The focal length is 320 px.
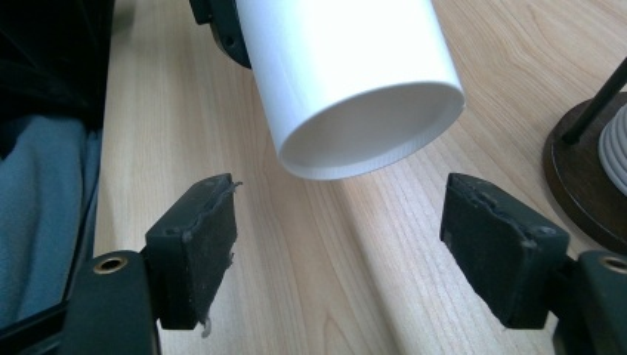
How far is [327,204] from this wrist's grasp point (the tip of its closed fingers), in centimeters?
7.8

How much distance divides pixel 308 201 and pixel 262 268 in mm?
47

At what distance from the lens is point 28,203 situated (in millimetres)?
179

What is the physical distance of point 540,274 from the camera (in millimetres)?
66

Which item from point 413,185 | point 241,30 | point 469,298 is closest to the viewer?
point 241,30

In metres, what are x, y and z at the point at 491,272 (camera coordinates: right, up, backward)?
(0.043, -0.023, -0.076)

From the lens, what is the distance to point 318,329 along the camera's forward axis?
157mm

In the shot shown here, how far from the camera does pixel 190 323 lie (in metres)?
0.071

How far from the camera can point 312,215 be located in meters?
0.188

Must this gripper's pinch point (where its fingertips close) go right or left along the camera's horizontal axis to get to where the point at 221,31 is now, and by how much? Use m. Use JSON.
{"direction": "left", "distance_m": 0.040}

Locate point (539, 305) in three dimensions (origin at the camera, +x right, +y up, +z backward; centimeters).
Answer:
(4.9, -2.7, -6.9)

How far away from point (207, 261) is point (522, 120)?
8.19 inches

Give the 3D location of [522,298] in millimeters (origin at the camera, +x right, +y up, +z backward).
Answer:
(45, -26, -68)

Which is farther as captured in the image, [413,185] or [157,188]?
[157,188]

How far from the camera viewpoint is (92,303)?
0.055m

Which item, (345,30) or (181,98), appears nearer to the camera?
(345,30)

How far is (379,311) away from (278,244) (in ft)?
0.210

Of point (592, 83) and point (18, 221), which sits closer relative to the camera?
point (18, 221)

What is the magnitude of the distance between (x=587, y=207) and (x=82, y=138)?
1.116 feet

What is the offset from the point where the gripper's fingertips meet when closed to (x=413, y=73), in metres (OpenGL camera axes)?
(0.015, 0.034, 0.035)

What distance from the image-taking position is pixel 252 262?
179 millimetres

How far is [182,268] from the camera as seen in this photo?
6.7 cm

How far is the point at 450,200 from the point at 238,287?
0.407ft

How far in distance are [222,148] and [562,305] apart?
20.1 centimetres

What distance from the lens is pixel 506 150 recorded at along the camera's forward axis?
0.629 ft

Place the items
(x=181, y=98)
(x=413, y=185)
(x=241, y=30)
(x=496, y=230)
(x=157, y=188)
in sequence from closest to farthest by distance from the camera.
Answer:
(x=496, y=230)
(x=241, y=30)
(x=413, y=185)
(x=157, y=188)
(x=181, y=98)

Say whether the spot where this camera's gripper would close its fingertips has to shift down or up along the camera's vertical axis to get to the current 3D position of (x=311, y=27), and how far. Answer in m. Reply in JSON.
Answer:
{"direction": "up", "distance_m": 0.046}
